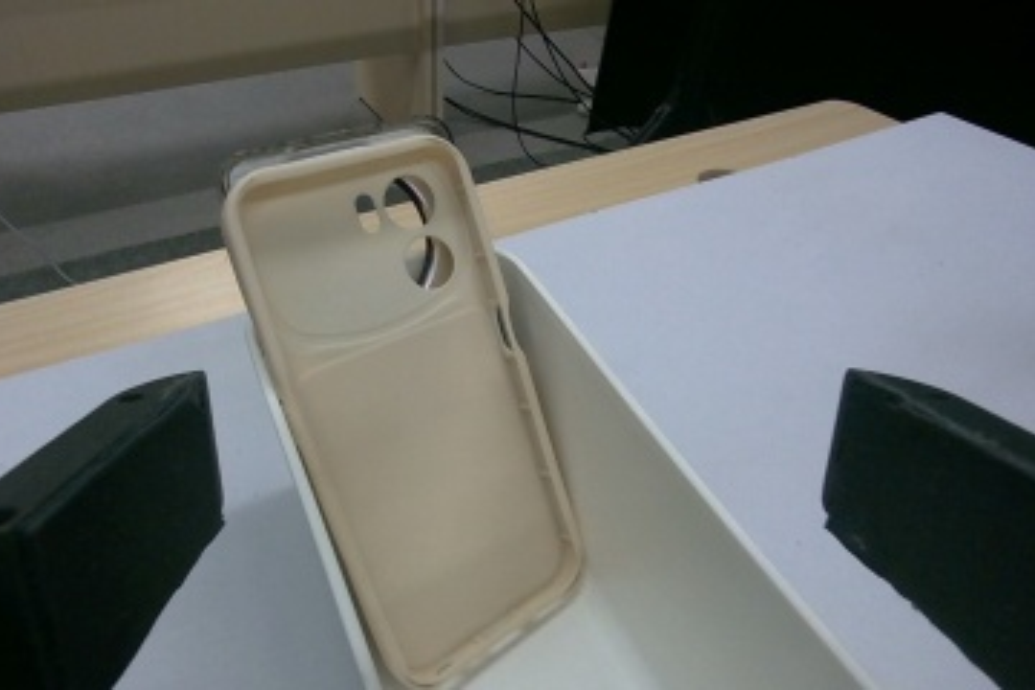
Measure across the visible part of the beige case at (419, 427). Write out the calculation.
True span ≈ 17.5 cm
Opposite edges: (327, 149), (494, 651)
Span in pixels = √((494 − 327)² + (651 − 149)²) = 529 px
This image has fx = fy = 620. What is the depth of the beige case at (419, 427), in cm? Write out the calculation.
Distance = focal length × true span / span in pixels = 620 × 17.5 / 529 = 20.5 cm
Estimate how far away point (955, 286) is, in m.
0.380
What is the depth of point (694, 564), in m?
0.168
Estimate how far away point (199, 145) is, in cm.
187.2
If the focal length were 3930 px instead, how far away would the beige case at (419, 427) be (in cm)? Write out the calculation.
Distance = focal length × true span / span in pixels = 3930 × 17.5 / 529 = 130.0 cm
